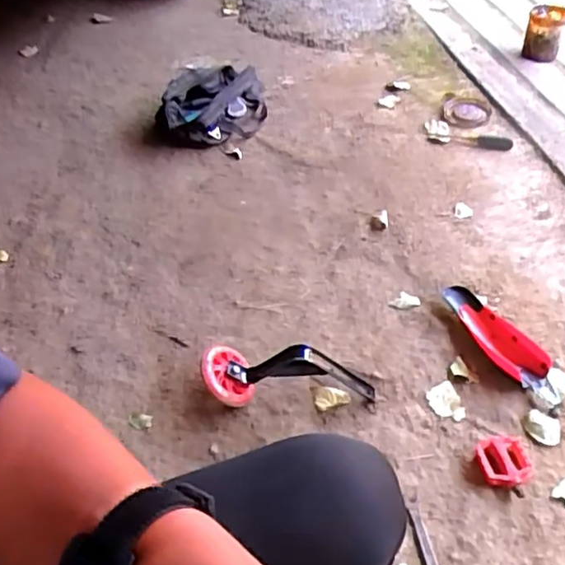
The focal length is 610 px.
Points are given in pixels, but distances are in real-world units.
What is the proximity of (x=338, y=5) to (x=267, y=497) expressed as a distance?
6.824 feet

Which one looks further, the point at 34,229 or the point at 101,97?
the point at 101,97

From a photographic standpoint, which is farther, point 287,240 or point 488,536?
point 287,240

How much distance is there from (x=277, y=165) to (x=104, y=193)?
1.399 feet

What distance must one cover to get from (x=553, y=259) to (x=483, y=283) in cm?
15.9

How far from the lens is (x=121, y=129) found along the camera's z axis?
1.640 meters

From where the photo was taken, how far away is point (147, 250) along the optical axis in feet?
4.345

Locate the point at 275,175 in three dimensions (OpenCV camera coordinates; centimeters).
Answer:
(-1.7, -26.5, 152.1)

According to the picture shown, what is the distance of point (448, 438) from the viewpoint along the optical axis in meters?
0.988

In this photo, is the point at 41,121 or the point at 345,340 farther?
the point at 41,121

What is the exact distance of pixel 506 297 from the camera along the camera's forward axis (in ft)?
3.889

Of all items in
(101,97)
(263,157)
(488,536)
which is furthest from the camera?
(101,97)

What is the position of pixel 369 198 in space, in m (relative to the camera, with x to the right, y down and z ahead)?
(0.206, -0.198, 1.444)

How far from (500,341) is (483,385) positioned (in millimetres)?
98

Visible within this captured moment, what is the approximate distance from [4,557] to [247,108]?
148.1cm

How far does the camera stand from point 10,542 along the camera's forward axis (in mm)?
305

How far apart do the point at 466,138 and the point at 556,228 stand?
394mm

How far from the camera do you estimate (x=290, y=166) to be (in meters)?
1.535

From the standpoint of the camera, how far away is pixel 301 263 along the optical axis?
1.276 metres

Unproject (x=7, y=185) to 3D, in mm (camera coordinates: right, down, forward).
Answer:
(-648, -227, 1449)

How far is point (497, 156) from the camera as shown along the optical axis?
1.520 metres

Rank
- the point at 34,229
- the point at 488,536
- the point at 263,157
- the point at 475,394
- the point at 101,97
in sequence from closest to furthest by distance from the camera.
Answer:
the point at 488,536 < the point at 475,394 < the point at 34,229 < the point at 263,157 < the point at 101,97

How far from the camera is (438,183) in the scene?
4.810 feet
